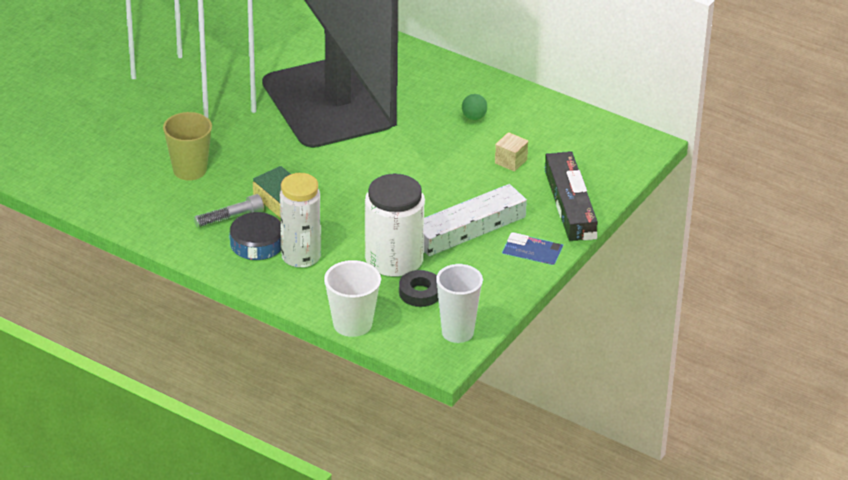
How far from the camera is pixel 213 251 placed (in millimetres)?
3885

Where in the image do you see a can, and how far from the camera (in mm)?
(256, 236), 3860 mm

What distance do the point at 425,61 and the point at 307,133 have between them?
0.974 feet

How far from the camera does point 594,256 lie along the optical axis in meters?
4.393

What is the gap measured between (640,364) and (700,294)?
515 millimetres

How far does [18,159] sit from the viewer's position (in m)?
4.058

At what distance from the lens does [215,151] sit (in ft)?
13.395

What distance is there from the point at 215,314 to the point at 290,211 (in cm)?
113.3

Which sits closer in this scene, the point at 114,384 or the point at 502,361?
the point at 114,384

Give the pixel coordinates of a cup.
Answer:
(188, 144)

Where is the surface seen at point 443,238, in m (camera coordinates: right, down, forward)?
(0.030, -0.002, 3.879)

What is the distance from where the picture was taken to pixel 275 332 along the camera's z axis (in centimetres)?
484.4

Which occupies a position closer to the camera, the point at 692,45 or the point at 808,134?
the point at 692,45

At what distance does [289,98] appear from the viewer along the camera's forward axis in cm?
418.3

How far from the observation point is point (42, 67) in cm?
425.7

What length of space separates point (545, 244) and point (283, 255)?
41.2 centimetres

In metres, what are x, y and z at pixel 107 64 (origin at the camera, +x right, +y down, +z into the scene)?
(-0.543, -0.301, 4.267)

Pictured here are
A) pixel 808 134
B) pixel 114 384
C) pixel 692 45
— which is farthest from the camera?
pixel 808 134

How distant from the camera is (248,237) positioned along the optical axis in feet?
12.656
